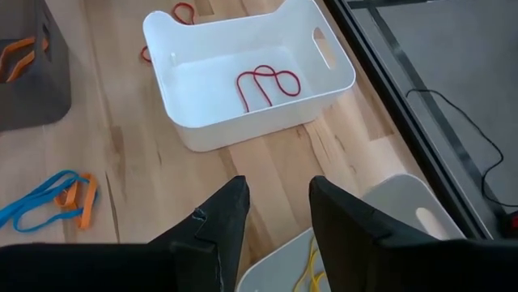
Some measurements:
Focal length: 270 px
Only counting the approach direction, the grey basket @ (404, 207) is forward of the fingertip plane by 130 mm.
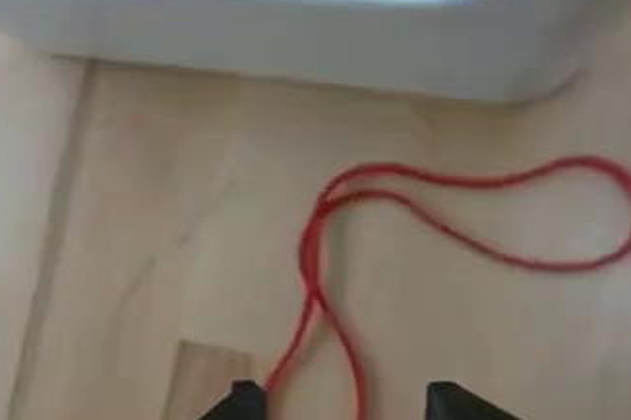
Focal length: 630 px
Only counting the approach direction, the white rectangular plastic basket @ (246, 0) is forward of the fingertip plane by 39 mm.
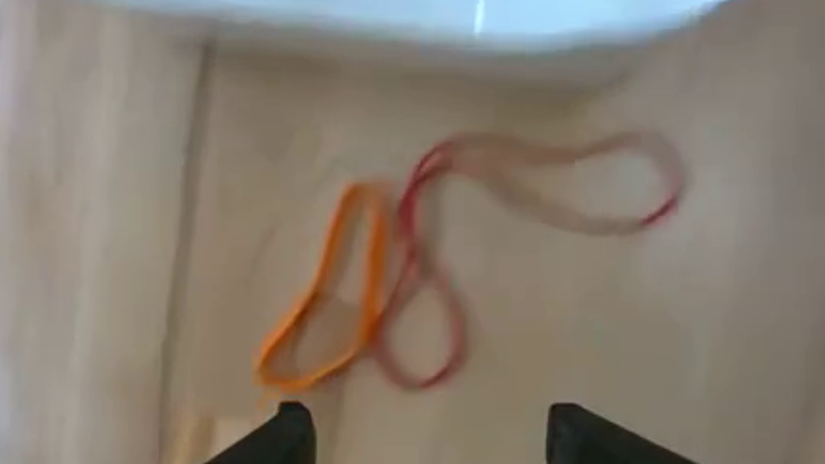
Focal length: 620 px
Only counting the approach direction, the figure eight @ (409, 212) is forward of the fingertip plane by 108 mm.
